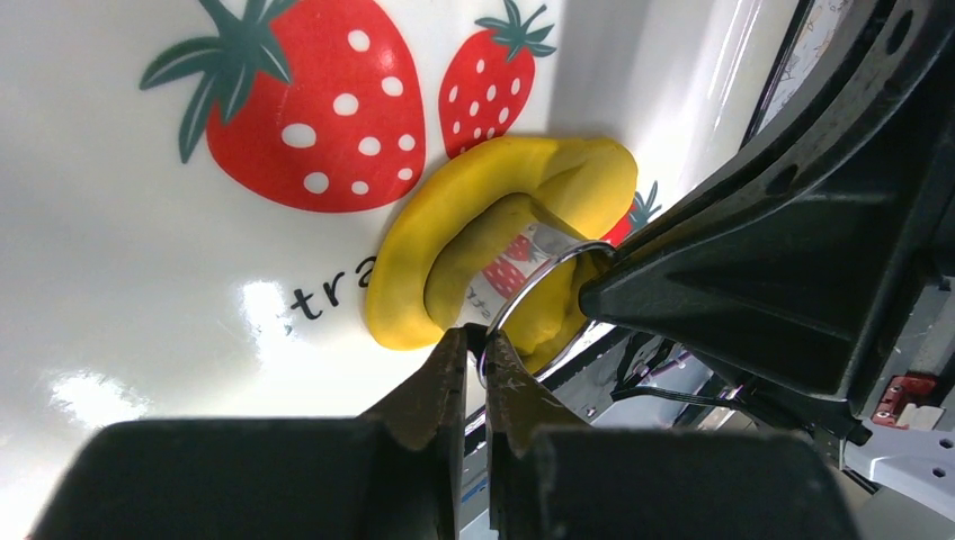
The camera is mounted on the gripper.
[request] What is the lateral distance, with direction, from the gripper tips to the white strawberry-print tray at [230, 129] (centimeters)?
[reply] Left 4.5 centimeters
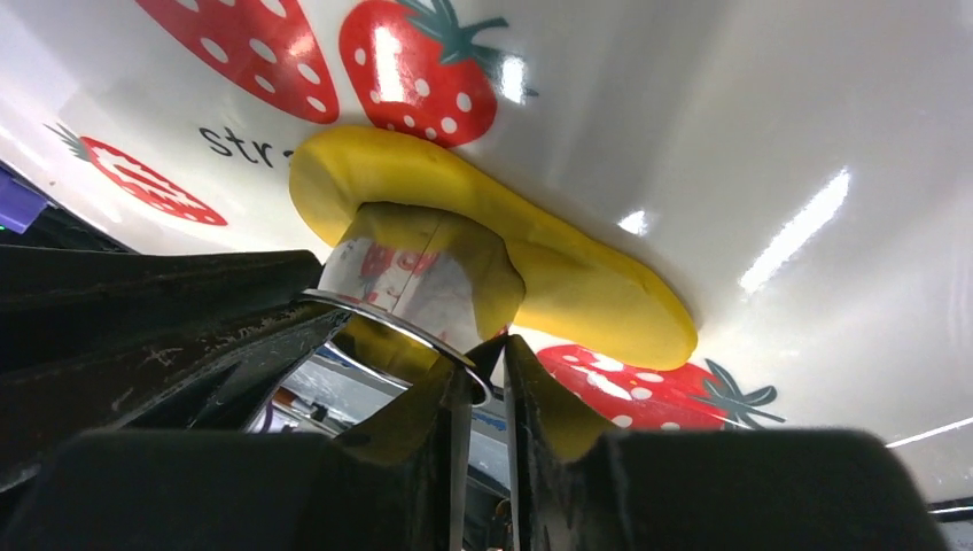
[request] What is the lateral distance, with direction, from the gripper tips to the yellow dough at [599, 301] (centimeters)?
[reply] Right 2.9 centimeters
